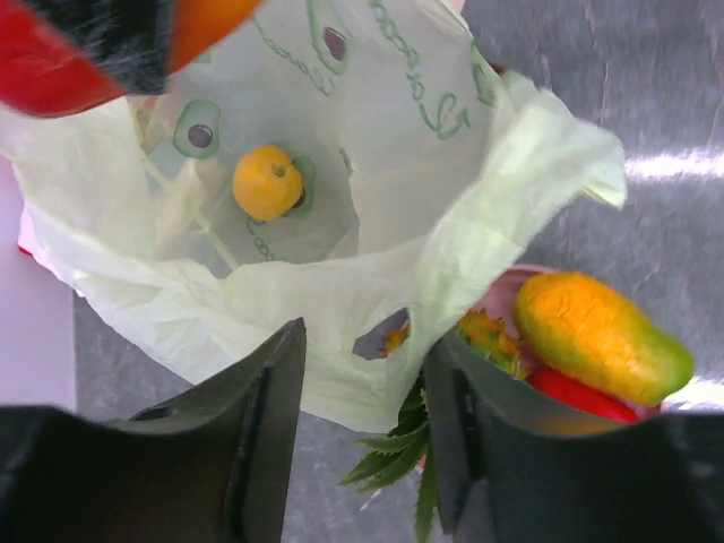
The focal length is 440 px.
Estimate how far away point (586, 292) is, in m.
0.28
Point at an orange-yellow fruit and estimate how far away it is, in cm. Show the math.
Location: (267, 183)
Edge pixels: (247, 155), (284, 212)
Apparent size = sqrt((284 - 247)^2 + (212 - 155)^2) = 68 px
Actual size: about 5.9 cm
Depth = focal length * actual size / apparent size = 440 * 5.9 / 68 = 38.2 cm
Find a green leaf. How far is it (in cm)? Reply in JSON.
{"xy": [428, 497], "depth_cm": 20.9}
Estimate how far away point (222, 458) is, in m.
0.07
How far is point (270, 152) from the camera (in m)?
0.40
